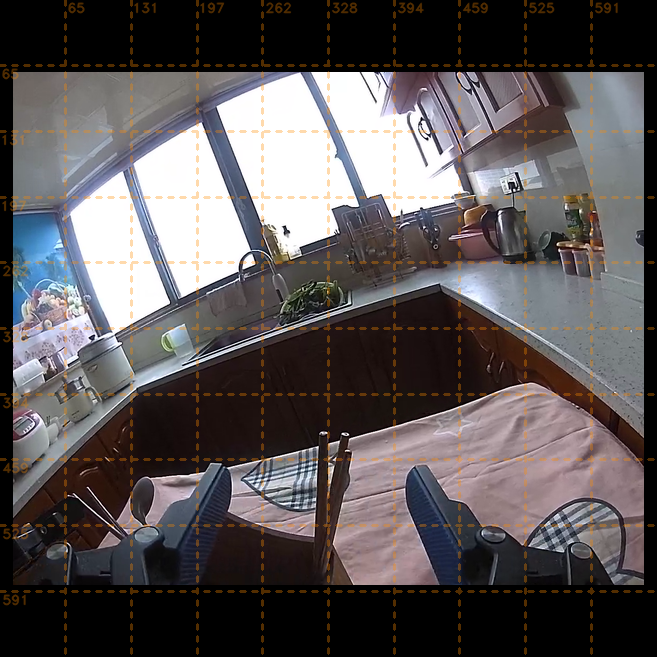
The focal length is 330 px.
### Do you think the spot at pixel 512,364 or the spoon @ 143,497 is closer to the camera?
The spoon @ 143,497 sits closer.

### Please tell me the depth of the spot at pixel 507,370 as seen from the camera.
72.6 centimeters or so.

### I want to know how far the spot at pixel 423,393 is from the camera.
Depth: 128.4 centimeters.

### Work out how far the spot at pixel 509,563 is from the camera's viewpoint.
I'd estimate 5.6 centimeters.

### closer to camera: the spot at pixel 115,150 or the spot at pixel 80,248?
The spot at pixel 115,150 is nearer the lens.

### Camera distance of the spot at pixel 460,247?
Its depth is about 151.8 centimeters.

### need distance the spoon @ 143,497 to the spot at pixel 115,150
I'd say 241.6 centimeters.

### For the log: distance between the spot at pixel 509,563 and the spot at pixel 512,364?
It's about 74.6 centimeters.

